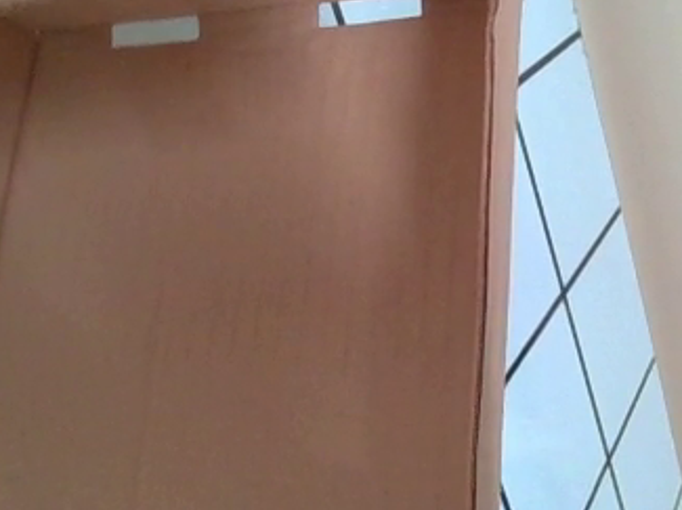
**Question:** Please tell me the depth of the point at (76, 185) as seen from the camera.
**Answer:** 0.180 metres

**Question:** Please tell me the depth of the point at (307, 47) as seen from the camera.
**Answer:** 0.166 metres

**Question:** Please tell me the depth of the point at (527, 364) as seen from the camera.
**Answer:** 0.347 metres

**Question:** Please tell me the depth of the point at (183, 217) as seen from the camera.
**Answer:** 0.169 metres

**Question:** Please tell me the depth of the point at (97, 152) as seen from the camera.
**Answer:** 0.179 metres

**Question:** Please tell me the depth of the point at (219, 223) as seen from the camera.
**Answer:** 0.166 metres

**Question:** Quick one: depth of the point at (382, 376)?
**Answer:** 0.148 metres

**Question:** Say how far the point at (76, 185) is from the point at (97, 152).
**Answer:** 0.008 metres

